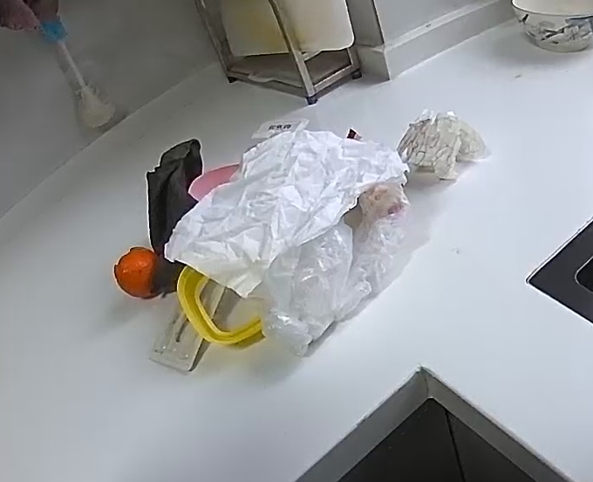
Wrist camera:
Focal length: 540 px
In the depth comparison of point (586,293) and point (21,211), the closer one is point (586,293).
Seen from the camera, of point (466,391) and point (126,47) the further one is point (126,47).
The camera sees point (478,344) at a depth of 31.6 centimeters.
